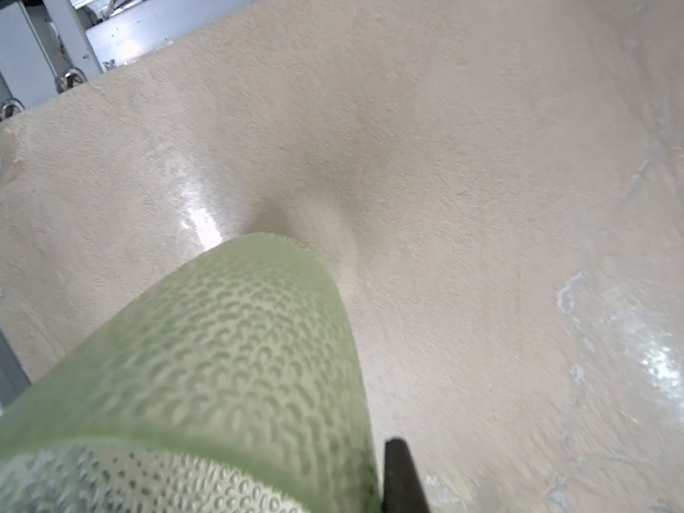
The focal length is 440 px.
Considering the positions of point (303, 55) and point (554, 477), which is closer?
point (303, 55)

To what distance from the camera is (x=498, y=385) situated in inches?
7.57

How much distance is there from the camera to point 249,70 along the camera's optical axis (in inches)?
6.48

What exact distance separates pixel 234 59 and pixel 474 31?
0.090m

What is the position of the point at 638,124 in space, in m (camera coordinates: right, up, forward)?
(0.115, 0.048, 0.161)

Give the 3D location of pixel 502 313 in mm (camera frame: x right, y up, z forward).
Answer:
(67, -22, 184)

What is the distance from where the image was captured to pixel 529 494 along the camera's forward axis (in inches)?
8.08

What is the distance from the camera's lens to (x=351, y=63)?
16.1 centimetres

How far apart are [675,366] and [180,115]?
0.740 feet

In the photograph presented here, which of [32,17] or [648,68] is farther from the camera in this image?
[32,17]

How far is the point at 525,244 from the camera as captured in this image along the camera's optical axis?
0.176 m

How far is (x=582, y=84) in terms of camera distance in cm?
15.8

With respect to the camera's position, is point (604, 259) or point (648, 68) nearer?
point (648, 68)

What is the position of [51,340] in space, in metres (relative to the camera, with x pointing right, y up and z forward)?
(-0.122, -0.032, 0.200)

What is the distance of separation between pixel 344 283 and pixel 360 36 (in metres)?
0.090

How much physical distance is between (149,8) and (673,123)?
0.700 ft

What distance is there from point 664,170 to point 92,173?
8.87 inches

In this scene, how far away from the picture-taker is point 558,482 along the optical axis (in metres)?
0.203

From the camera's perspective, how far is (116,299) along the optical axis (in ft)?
0.635

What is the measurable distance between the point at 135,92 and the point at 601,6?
0.584 ft

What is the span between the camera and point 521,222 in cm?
17.3
